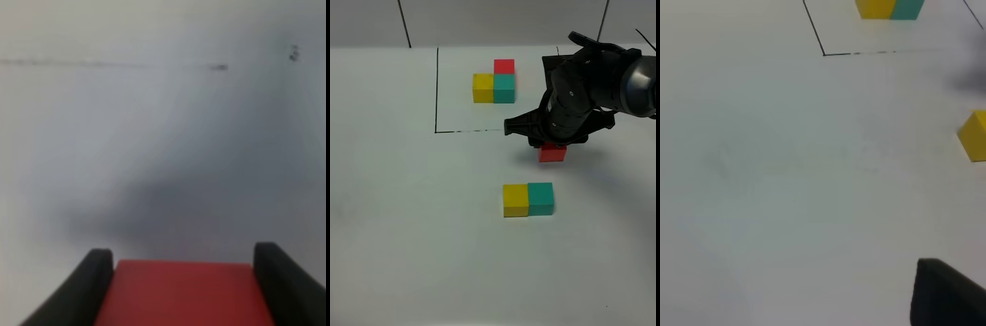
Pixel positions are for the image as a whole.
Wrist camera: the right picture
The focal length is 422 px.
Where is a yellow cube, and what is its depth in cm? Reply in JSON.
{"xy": [974, 134], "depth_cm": 43.1}
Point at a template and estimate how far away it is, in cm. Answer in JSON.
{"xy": [825, 52], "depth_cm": 51.4}
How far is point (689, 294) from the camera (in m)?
0.337
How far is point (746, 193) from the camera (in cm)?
39.4
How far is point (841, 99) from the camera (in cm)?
47.4
